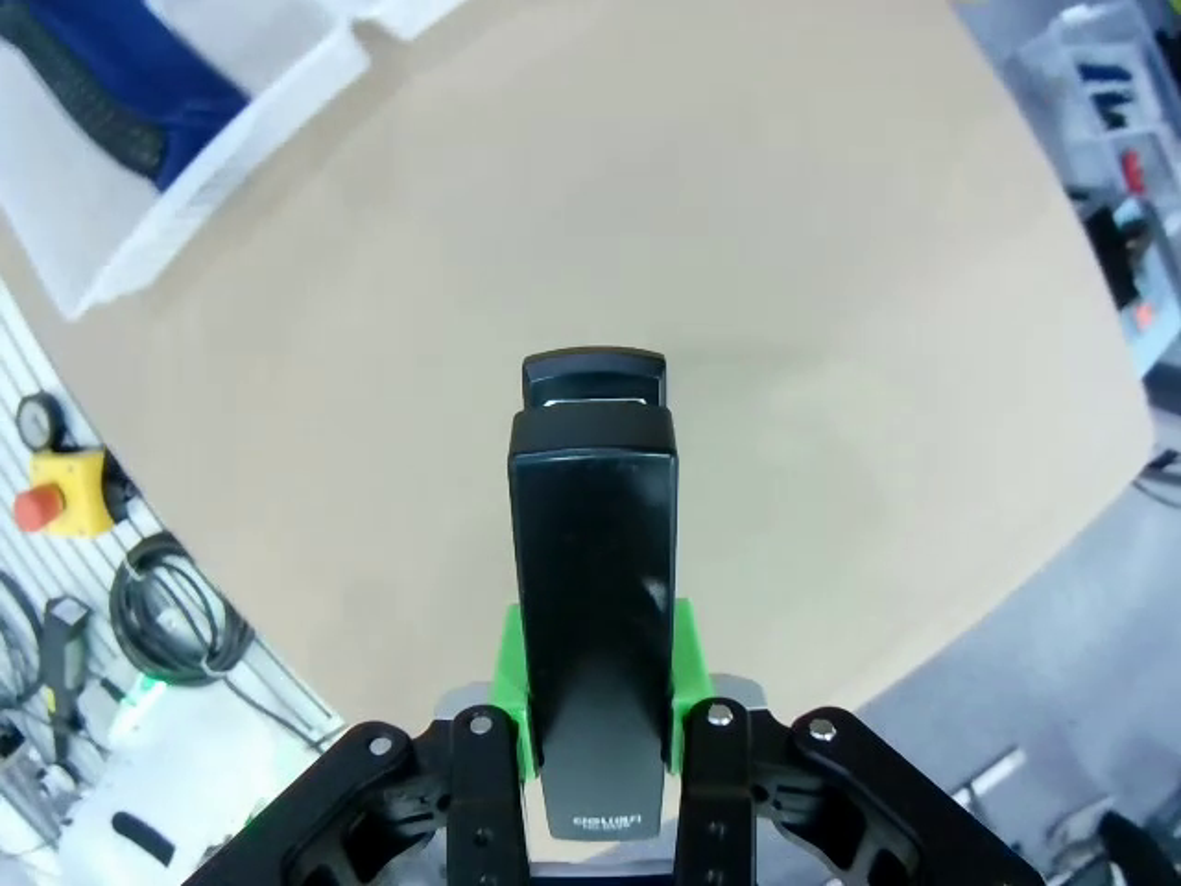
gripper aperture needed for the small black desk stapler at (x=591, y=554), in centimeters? 2.5 centimeters.
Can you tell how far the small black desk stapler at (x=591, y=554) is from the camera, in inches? 4.1 inches.
